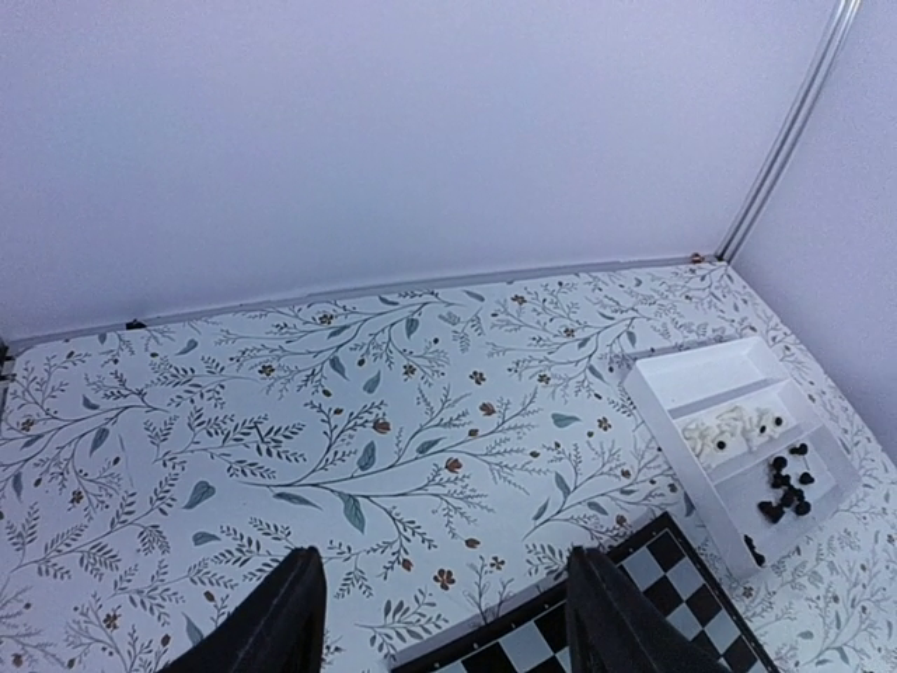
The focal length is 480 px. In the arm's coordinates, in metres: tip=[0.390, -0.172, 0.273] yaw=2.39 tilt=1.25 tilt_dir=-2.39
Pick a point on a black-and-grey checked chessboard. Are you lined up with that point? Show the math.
Black-and-grey checked chessboard: at (524, 641)
Going straight down, the gripper lands at: (373, 671)
Gap right in the picture ≈ 0.107 m
Gap up in the picture ≈ 0.023 m
Picture right, in the arm's axes = (cos(yaw), sin(yaw)) = (cos(2.39), sin(2.39)) = (-0.731, 0.683)
Picture up, in the arm's axes = (-sin(yaw), cos(yaw)) = (-0.683, -0.731)
Move = gap right × picture right + gap up × picture up = 0.107 × (-0.731, 0.683) + 0.023 × (-0.683, -0.731) = (-0.094, 0.056) m
Target = tip + move = (0.390, -0.172) + (-0.094, 0.056) = (0.296, -0.116) m
Distance to move = √((-0.094)² + 0.056²) = 0.109 m
Lined up (within 0.02 m)? 0.109 ≥ 0.02, so no
